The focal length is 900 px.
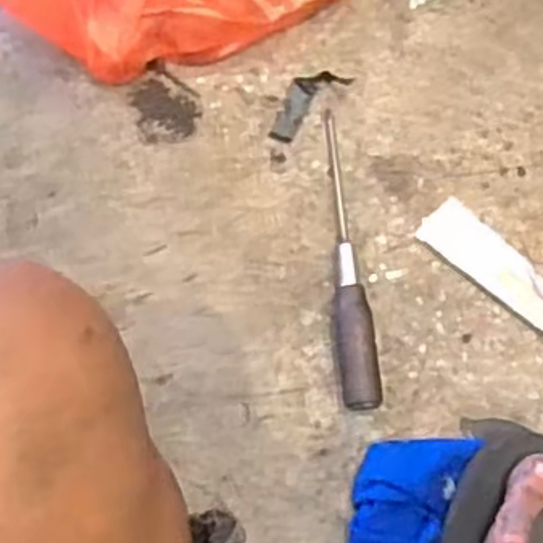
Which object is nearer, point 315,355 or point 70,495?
point 70,495

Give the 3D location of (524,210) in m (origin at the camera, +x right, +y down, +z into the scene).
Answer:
(0.188, -0.045, 0.668)

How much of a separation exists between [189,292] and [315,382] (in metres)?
0.11

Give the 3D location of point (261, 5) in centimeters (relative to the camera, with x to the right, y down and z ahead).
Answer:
(-0.5, -18.1, 65.6)

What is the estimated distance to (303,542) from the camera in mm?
614

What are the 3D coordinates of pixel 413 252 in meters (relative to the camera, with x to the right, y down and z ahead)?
(0.104, -0.013, 0.658)

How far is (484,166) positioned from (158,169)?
0.781 ft

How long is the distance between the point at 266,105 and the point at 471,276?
0.19 metres

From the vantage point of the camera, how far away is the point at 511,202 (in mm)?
669

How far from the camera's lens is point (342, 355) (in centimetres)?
62.6

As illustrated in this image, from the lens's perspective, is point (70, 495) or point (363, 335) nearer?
point (70, 495)

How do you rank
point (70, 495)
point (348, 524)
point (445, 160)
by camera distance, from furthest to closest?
point (445, 160)
point (348, 524)
point (70, 495)

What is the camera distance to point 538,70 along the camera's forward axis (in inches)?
27.24

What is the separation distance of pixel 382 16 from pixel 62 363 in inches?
19.68

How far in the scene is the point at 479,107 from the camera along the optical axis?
68.3 cm

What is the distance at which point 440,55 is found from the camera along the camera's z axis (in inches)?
27.11

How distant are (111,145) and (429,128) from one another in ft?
0.76

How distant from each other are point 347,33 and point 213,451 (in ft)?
1.05

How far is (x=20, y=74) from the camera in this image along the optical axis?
674 millimetres

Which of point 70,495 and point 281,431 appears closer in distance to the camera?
point 70,495

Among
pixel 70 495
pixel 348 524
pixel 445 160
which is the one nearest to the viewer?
pixel 70 495

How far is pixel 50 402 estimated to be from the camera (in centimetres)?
25.6

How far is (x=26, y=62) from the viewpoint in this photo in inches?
26.64
